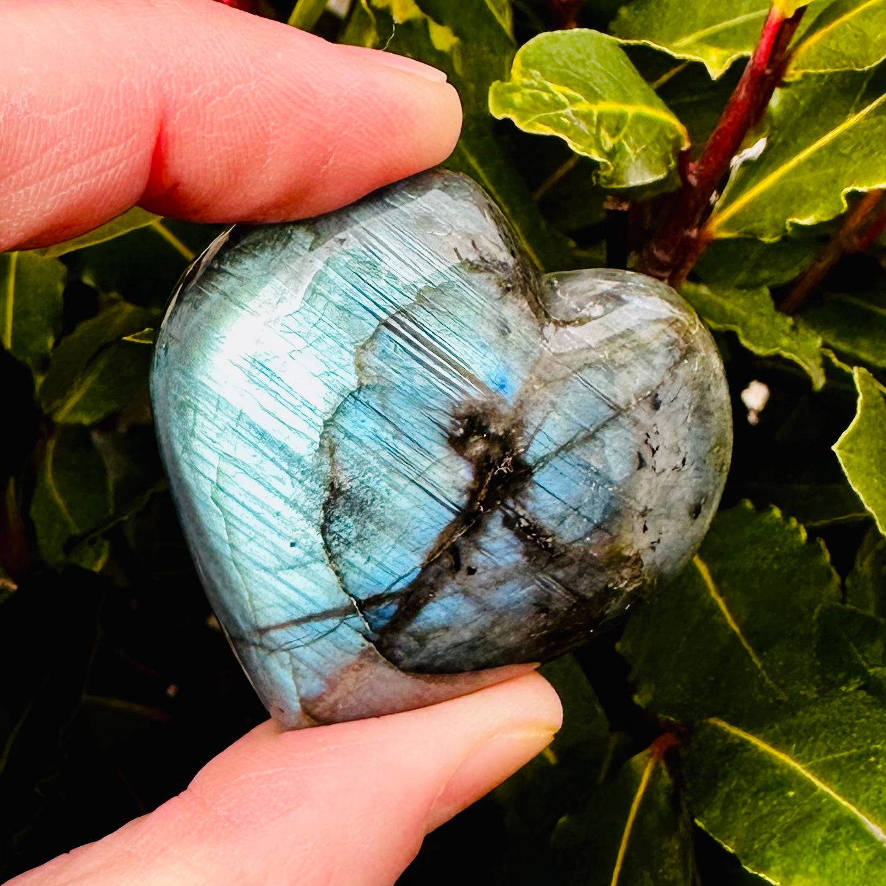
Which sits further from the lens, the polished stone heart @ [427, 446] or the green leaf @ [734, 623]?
As for the green leaf @ [734, 623] and the polished stone heart @ [427, 446], the farther away is the green leaf.

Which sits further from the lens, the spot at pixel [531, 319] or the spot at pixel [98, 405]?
As for the spot at pixel [98, 405] and the spot at pixel [531, 319], the farther away is the spot at pixel [98, 405].

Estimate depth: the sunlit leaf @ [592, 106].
The camera is separated from the sunlit leaf @ [592, 106] by 13.6 centimetres.

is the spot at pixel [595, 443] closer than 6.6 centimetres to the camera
No

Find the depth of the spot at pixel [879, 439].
The depth of the spot at pixel [879, 439] is 14.1 centimetres.

